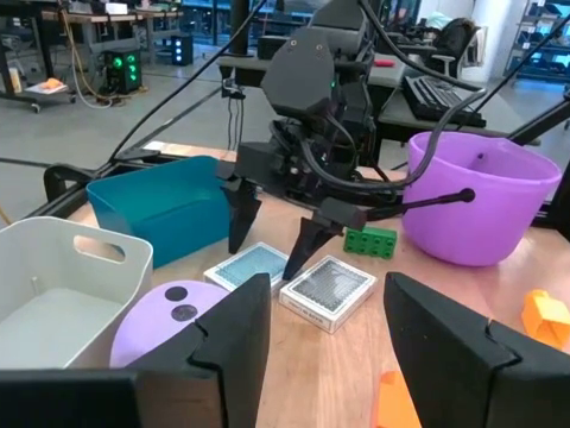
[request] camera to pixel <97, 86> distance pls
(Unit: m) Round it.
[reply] Pixel <97, 86> sits 4.32 metres from the camera.
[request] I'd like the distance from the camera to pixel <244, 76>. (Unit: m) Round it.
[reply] The estimated depth of pixel <244, 76> from the camera is 1.00 metres.
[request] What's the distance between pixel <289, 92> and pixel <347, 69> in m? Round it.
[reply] The distance of pixel <289, 92> from pixel <347, 69> is about 0.09 metres.
